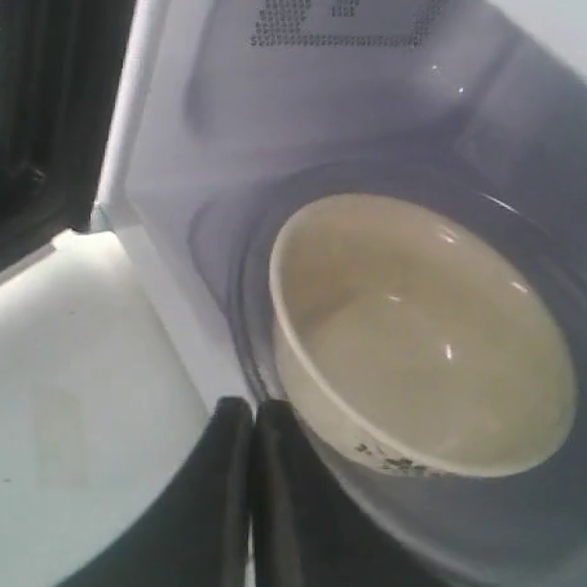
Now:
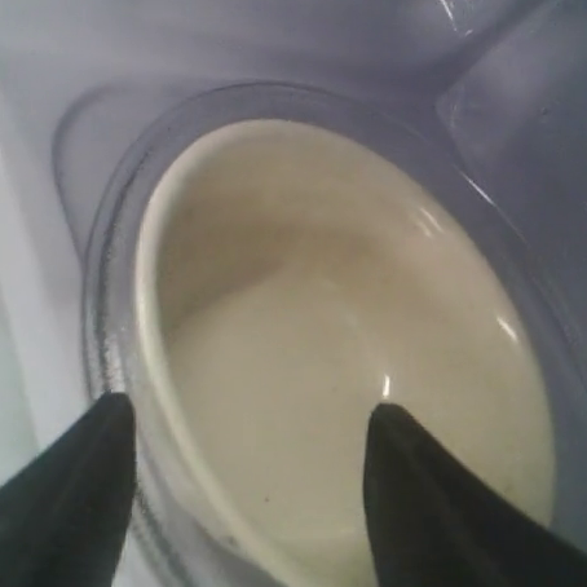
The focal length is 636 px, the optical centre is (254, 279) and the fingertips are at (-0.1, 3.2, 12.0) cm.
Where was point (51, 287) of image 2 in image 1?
[210, 334]
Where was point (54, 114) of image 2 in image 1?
[184, 225]
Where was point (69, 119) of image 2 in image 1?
[193, 226]
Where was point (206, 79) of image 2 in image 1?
[277, 176]
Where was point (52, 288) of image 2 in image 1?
[211, 335]
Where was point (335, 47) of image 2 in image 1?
[363, 126]
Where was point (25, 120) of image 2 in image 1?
[168, 234]
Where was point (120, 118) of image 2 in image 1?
[225, 217]
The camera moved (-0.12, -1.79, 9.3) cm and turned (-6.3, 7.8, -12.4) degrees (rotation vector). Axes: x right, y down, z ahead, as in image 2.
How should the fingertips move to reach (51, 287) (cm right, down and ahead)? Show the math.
Match in image 1: (210, 334)
Lens distortion: small
Without the rotation = (210, 334) rotated by (6.3, -7.8, 12.4) degrees = (119, 244)
Shift in x = 119 - 51 = 68 px
Pixels from centre = 119 - 254 = -135 px
Depth = (focal length * move right - pixels from centre * move ahead) / shift = (636 * (-0.12) - (-135) * 9.3) / 68 = (-76.32 - (-1255.5)) / 68 = 1179.18 / 68 = 17.3 cm
Right of the camera = (x - centre x) * depth / focal length = (51 - 254) * 17.3 / 636 = -5.5 cm
Down from the camera = (y - centre y) * depth / focal length = (287 - 279) * 17.3 / 636 = 0.2 cm
Offset = (right, down, depth) - fingertips = (-5.5, 0.2, 17.3) - (-0.1, 3.2, 12.0) = (-5.4, -3.0, 5.3) cm
Would the fingertips close on that exact spot? no
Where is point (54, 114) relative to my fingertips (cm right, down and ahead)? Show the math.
Match in image 1: (184, 225)
Lens distortion: small
Without the rotation = (184, 225) rotated by (6.3, -7.8, 12.4) degrees = (115, 128)
Shift in x = 115 - 54 = 61 px
Pixels from centre = 115 - 254 = -139 px
Depth = (focal length * move right - pixels from centre * move ahead) / shift = (636 * (-0.12) - (-139) * 9.3) / 61 = (-76.32 - (-1292.7)) / 61 = 1216.38 / 61 = 19.9 cm
Right of the camera = (x - centre x) * depth / focal length = (54 - 254) * 19.9 / 636 = -6.3 cm
Down from the camera = (y - centre y) * depth / focal length = (114 - 279) * 19.9 / 636 = -5.2 cm
Offset = (right, down, depth) - fingertips = (-6.3, -5.2, 19.9) - (-0.1, 3.2, 12.0) = (-6.2, -8.4, 7.9) cm
Would the fingertips close on that exact spot? no
